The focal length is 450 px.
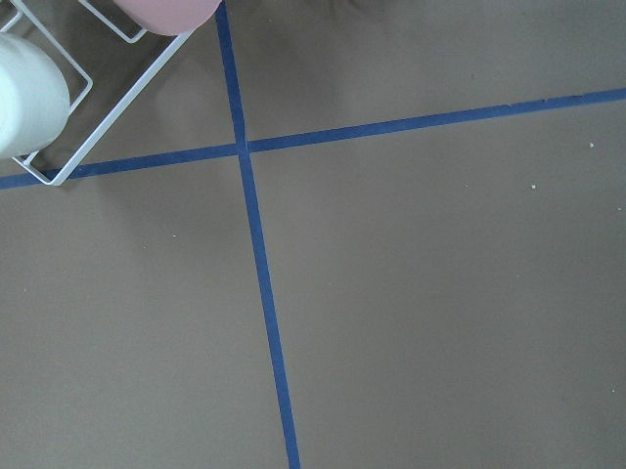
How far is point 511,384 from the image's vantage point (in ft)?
1.35

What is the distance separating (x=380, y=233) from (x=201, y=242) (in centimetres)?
15.4

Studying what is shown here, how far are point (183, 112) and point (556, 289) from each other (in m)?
0.36

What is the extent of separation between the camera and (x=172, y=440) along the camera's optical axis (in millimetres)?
388

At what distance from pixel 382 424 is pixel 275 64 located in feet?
1.07

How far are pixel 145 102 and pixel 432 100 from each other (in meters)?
0.24

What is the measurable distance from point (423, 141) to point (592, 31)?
186 mm

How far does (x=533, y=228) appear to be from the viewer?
40.8 cm

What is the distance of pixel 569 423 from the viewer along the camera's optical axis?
0.42 m

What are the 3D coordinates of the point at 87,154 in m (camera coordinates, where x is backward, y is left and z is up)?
(-0.373, 0.185, 0.068)

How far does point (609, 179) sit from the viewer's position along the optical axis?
412mm

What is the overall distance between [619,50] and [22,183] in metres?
0.53

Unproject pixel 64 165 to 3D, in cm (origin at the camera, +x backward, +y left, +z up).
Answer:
(-37.2, 20.4, 5.9)

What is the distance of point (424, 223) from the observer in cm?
39.9

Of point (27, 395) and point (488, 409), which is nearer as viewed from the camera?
point (27, 395)

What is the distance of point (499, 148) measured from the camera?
40.2 centimetres

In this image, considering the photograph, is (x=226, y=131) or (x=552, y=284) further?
(x=552, y=284)

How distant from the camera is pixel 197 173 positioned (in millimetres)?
381

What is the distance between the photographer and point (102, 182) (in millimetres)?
374

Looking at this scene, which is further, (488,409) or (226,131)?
(488,409)

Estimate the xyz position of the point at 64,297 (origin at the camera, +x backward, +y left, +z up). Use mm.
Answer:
(-376, 206, -50)
